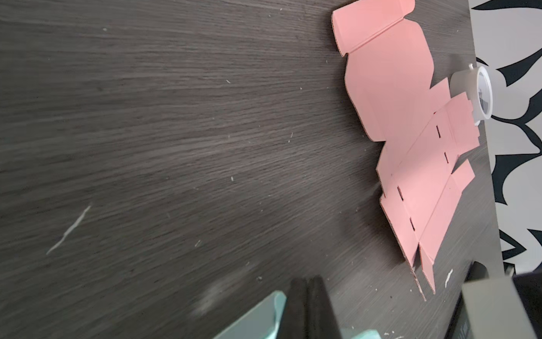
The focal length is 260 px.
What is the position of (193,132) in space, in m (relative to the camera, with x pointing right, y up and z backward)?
(-0.047, 0.023, -0.168)

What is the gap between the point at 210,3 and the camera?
17.3 cm

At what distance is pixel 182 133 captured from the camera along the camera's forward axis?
165 millimetres

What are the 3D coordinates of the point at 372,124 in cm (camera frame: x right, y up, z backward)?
(10.8, 4.5, -25.7)

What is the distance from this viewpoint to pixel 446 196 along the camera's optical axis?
362 millimetres

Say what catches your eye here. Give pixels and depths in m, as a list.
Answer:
- pink flat box blank [394, 87]: 0.286 m

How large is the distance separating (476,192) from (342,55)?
1.350ft

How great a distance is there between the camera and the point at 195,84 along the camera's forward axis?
168 millimetres

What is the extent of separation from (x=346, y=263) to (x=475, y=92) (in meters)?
0.341

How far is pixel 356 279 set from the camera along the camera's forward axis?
0.827 feet

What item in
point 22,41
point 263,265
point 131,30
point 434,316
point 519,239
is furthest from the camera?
point 519,239

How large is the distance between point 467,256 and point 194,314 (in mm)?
454

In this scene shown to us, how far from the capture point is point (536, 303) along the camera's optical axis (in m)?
0.085

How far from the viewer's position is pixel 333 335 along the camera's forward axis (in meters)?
0.068

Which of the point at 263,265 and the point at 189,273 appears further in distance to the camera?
the point at 263,265

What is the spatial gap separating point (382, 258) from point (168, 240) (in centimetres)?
22.1

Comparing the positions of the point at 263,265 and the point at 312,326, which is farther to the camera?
the point at 263,265

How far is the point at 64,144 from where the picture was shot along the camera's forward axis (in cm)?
13.7
